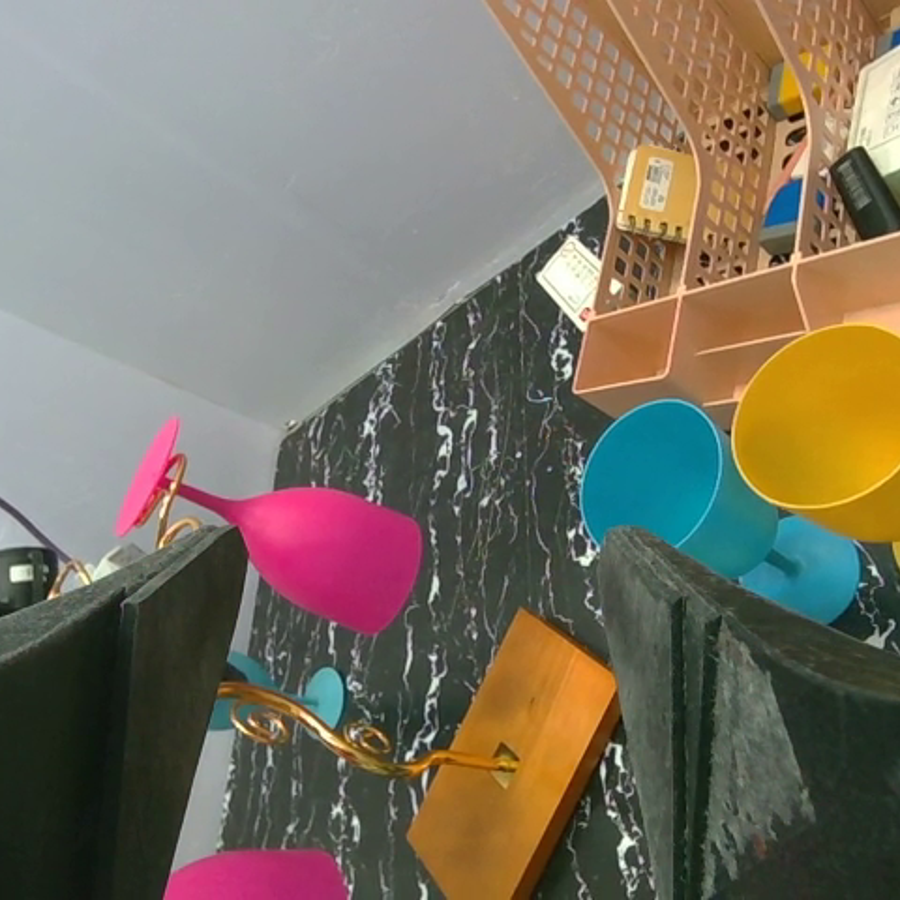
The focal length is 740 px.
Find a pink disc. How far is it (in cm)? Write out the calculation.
Position in the image: (147, 479)
Edges: (119, 534), (177, 418)
Span in the image = sqrt((177 - 119)**2 + (534 - 418)**2) = 130 px
Actual span ~ 7.1 cm
Depth = focal length * actual span / span in the image = 740 * 7.1 / 130 = 40.4 cm
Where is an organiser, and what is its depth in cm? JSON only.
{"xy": [668, 74], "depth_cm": 51.4}
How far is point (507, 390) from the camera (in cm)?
75.6
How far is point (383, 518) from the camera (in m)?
0.463
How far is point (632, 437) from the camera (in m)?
0.392
